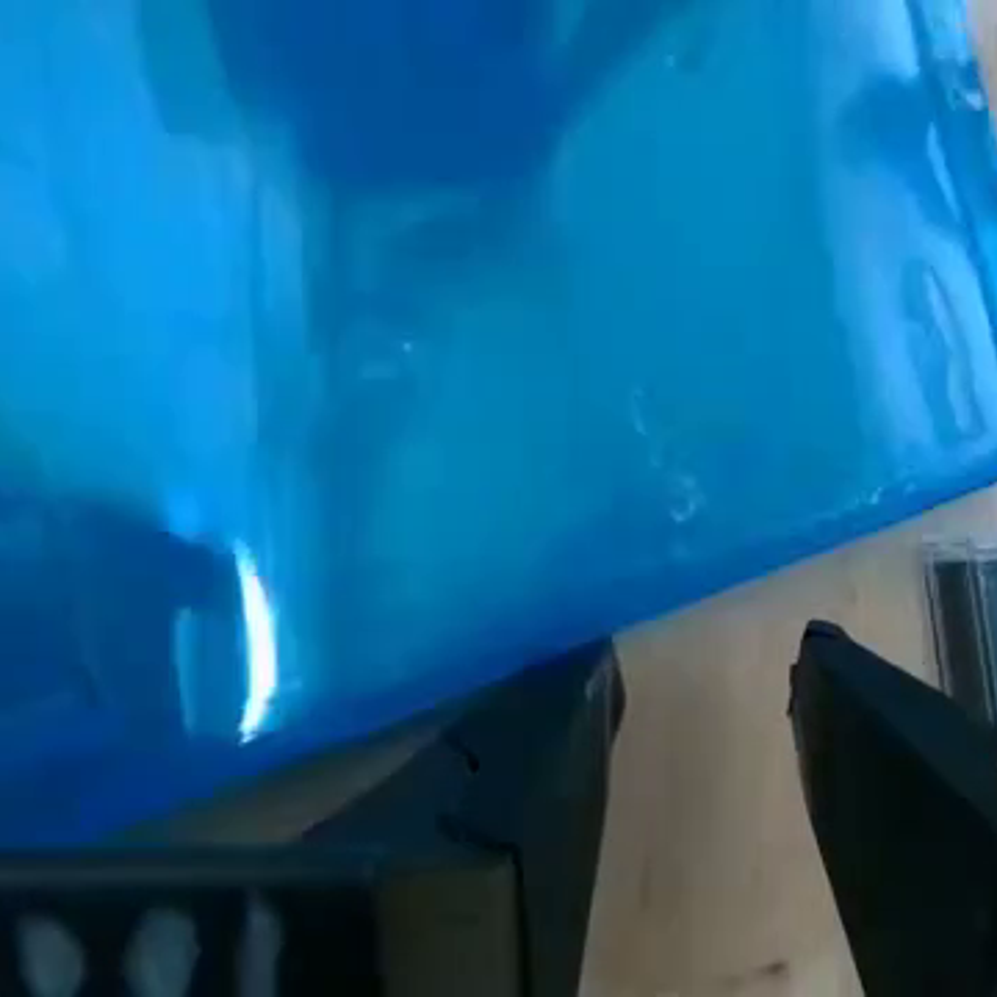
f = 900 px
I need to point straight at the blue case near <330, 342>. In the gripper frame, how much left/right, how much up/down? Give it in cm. Move 4.3 centimeters to the left and 3.8 centimeters up.
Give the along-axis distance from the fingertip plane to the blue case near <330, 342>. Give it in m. I'd say 0.007 meters.
